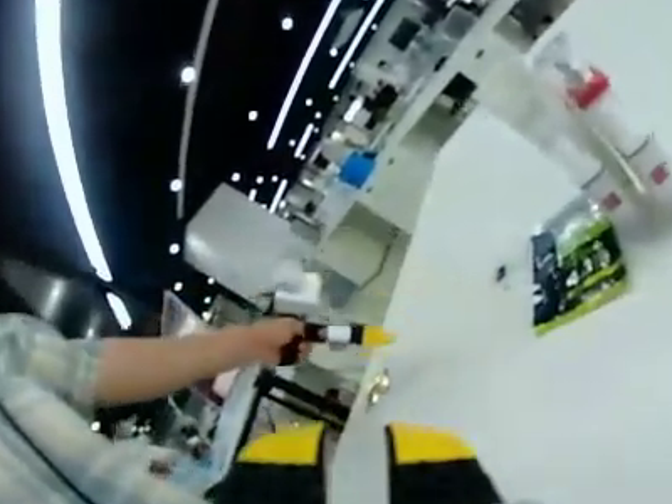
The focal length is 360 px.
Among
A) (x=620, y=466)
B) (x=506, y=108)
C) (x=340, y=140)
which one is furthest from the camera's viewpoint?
(x=340, y=140)

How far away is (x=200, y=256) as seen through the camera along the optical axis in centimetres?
482.1

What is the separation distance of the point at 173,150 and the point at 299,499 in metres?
4.23

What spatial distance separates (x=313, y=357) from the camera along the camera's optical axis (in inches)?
81.12

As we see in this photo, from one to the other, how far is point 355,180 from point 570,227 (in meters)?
2.97

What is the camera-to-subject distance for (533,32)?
222.9 cm

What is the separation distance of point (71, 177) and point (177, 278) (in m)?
3.60

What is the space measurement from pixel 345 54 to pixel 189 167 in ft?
11.21

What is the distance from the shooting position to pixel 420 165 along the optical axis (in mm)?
2686

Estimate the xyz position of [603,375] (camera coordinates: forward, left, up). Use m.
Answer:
(0.194, -0.199, -0.090)

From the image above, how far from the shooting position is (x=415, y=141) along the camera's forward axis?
2.70 meters

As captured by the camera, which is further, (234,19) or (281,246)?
(281,246)

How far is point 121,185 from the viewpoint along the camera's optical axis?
314.9 centimetres

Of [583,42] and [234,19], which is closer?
[583,42]

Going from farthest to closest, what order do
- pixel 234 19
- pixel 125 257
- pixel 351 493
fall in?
1. pixel 125 257
2. pixel 234 19
3. pixel 351 493

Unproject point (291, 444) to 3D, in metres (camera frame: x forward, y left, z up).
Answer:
(0.090, 0.014, -0.055)

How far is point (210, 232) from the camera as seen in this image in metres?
4.73

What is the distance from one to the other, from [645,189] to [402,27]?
573.8 centimetres

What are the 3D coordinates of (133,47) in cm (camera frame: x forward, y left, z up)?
(211.7, 163.4, 164.1)

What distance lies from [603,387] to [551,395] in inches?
2.09

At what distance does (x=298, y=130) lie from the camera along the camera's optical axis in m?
5.70

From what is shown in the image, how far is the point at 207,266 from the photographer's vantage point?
4890 mm

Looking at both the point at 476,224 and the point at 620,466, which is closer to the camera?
the point at 620,466
